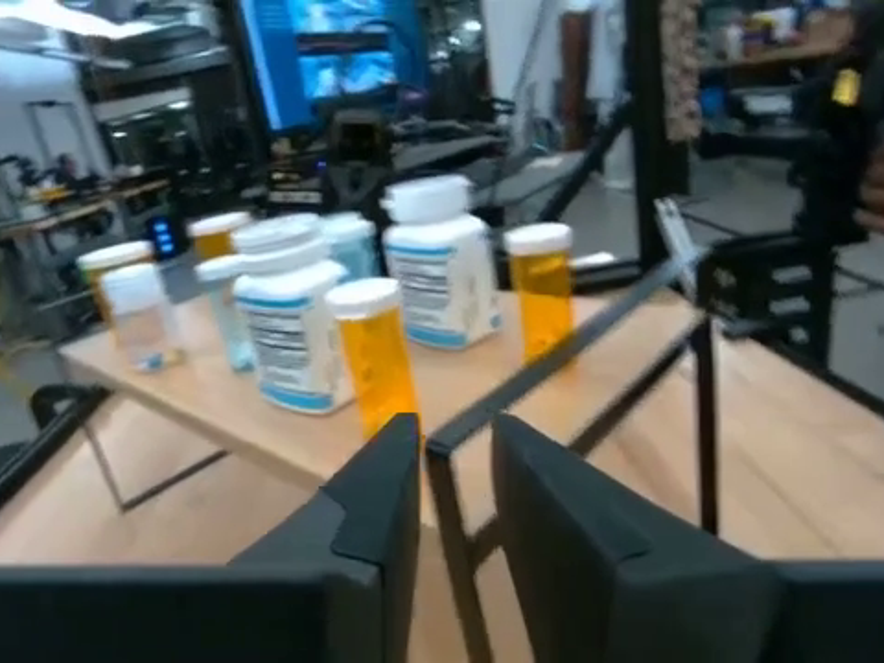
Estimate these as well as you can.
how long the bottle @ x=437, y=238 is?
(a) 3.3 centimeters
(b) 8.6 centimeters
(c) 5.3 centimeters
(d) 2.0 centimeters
b
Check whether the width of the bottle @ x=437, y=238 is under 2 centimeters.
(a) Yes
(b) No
b
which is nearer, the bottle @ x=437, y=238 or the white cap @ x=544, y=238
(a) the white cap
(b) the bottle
a
